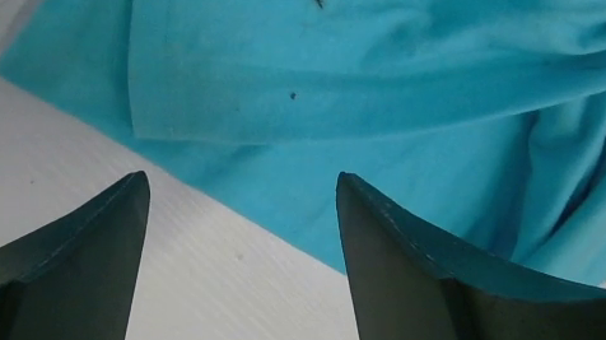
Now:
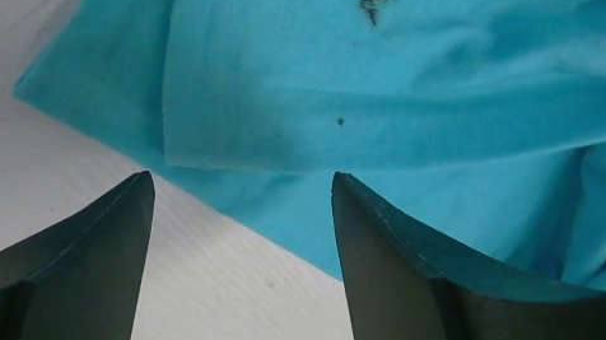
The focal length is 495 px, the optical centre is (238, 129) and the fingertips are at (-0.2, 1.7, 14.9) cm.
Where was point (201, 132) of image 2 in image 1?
[165, 107]
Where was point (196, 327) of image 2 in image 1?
[170, 298]
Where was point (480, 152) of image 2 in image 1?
[426, 122]
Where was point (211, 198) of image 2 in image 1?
[179, 170]
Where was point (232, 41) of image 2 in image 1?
[190, 23]
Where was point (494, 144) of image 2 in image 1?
[439, 115]
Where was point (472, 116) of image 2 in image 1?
[418, 90]
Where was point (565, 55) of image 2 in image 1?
[498, 33]
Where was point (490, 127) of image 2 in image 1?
[434, 101]
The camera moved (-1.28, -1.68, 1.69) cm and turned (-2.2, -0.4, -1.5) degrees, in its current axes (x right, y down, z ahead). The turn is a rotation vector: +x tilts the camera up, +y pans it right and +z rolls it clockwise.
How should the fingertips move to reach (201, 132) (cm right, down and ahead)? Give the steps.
Match in image 1: (165, 107)
Lens distortion: small
Without the rotation = (165, 107) rotated by (2.2, 0.4, 1.5) degrees = (169, 86)
Disparity in y = 86 - 132 = -46 px
Pixels from centre = 86 - 129 = -43 px
Depth = (focal length * move down - pixels from centre * move ahead) / disparity = (495 * (-1.68) - (-43) * 1.69) / (-46) = (-831.6 - (-72.67)) / (-46) = -758.93 / (-46) = 16.5 cm
Right of the camera = (x - centre x) * depth / focal length = (201 - 238) * 16.5 / 495 = -1.2 cm
Down from the camera = (y - centre y) * depth / focal length = (132 - 129) * 16.5 / 495 = 0.1 cm
From the fingertips = (right, down, depth) - fingertips = (-1.2, 0.1, 16.5) - (-0.2, 1.7, 14.9) = (-1.0, -1.6, 1.6) cm
Would closing now pinch that exact spot? no
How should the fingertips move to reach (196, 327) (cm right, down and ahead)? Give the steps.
Match in image 1: (170, 298)
Lens distortion: small
Without the rotation = (170, 298) rotated by (2.2, 0.4, 1.5) degrees = (170, 275)
Disparity in y = 275 - 327 = -52 px
Pixels from centre = 275 - 129 = 146 px
Depth = (focal length * move down - pixels from centre * move ahead) / disparity = (495 * (-1.68) - 146 * 1.69) / (-52) = (-831.6 - 246.74) / (-52) = -1078.34 / (-52) = 20.7 cm
Right of the camera = (x - centre x) * depth / focal length = (196 - 238) * 20.7 / 495 = -1.8 cm
Down from the camera = (y - centre y) * depth / focal length = (327 - 129) * 20.7 / 495 = 8.3 cm
From the fingertips = (right, down, depth) - fingertips = (-1.8, 8.3, 20.7) - (-0.2, 1.7, 14.9) = (-1.6, 6.6, 5.8) cm
Would closing now pinch that exact spot? no
